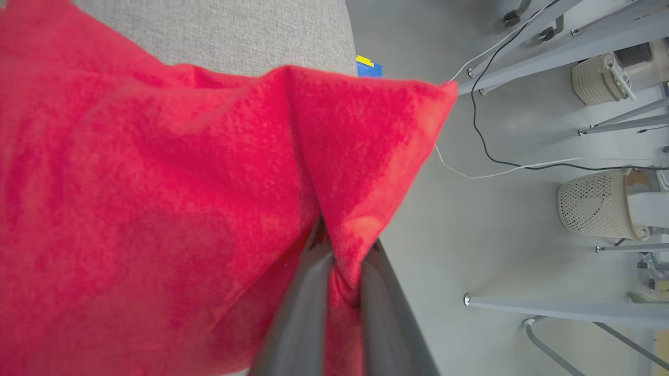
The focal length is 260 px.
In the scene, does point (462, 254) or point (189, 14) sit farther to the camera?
point (462, 254)

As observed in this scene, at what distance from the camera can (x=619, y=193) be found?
40.41 inches

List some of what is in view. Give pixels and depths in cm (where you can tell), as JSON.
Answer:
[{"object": "perforated basket", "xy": [596, 203], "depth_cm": 111.9}, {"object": "floor", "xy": [470, 235], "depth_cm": 99.7}, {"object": "garment", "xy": [157, 183]}, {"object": "cable", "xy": [502, 162]}]

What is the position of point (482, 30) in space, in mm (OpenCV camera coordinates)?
(705, -739, 1171)

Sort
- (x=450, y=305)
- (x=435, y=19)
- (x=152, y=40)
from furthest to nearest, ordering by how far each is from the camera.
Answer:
(x=435, y=19) → (x=450, y=305) → (x=152, y=40)

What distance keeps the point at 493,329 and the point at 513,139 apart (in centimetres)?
84.3

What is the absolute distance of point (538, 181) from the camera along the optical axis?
4.212 feet

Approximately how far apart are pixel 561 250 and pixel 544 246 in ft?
0.427

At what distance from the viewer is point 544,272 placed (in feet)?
3.726

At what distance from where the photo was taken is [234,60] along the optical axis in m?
0.182

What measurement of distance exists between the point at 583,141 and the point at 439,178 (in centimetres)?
115.2

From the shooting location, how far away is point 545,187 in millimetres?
1287

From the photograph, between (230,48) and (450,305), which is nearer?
(230,48)

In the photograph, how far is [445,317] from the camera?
0.885m

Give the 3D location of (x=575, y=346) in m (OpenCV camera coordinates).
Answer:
(1.110, 0.726, 1.104)

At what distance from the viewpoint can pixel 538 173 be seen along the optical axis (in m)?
1.298

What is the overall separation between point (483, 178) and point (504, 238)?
274 millimetres

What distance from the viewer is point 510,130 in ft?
3.871
